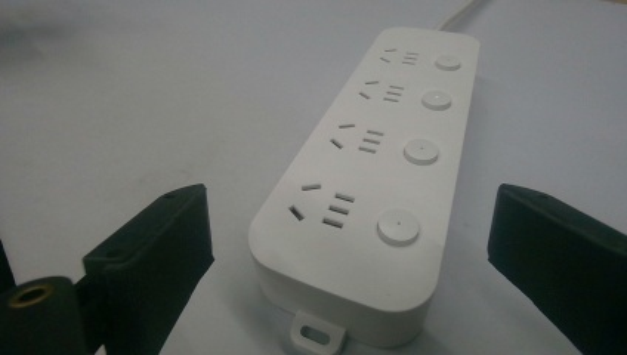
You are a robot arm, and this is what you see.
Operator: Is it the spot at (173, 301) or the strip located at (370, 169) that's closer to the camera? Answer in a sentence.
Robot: In the comparison between the spot at (173, 301) and the strip located at (370, 169), the closer to the camera is the spot at (173, 301).
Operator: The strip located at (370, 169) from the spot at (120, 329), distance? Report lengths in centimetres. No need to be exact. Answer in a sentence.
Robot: The distance from the strip located at (370, 169) to the spot at (120, 329) is 10cm.
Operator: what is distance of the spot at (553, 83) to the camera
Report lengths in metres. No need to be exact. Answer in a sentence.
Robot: Seen from the camera, the spot at (553, 83) lies at a depth of 0.23m.
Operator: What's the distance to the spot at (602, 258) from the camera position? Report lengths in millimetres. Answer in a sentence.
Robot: From where the picture was taken, the spot at (602, 258) is about 62mm away.
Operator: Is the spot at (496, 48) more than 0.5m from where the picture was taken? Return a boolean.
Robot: False
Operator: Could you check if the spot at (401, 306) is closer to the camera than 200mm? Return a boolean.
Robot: True
